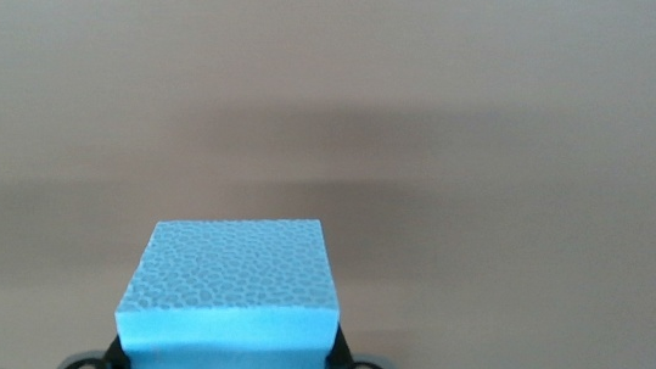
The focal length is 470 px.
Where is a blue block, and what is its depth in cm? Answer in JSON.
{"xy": [226, 314], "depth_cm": 12.2}
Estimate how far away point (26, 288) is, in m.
0.334
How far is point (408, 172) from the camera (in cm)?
33.8
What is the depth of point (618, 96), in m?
0.337
